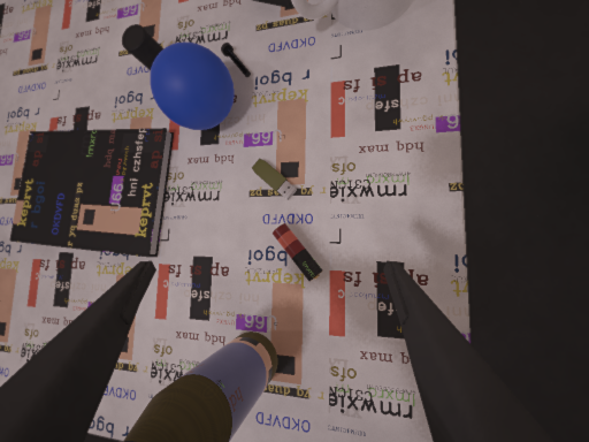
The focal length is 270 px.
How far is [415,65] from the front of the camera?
0.719ft

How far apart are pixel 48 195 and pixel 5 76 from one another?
0.648 ft

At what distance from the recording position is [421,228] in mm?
204

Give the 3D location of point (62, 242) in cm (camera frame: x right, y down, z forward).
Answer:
(-23.7, 2.2, 27.2)

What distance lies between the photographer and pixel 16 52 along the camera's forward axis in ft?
1.112

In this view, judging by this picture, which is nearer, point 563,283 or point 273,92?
point 273,92

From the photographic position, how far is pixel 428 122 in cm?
21.2

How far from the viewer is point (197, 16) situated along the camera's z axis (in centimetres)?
27.7

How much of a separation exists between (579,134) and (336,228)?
3.958 ft

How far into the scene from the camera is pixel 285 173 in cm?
23.5

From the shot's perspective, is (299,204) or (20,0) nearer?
(299,204)

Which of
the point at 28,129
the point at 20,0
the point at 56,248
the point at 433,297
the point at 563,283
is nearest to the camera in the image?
the point at 433,297

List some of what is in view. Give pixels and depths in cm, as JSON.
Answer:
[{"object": "USB stick", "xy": [274, 178], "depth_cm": 23.0}, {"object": "bolt", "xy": [230, 53], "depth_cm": 25.3}, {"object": "cylinder", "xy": [140, 45], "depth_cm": 23.6}, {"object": "book", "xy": [94, 190], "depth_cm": 27.0}, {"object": "ball", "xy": [191, 85], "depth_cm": 19.8}, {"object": "battery", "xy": [297, 252], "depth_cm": 21.1}]

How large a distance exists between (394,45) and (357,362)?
10.26 inches

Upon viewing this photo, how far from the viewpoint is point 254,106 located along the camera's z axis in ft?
0.820

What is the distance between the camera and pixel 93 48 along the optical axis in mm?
307

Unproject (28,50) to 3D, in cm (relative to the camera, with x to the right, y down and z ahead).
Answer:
(-33.5, -21.5, 33.4)

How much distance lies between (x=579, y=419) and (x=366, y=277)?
118.5cm
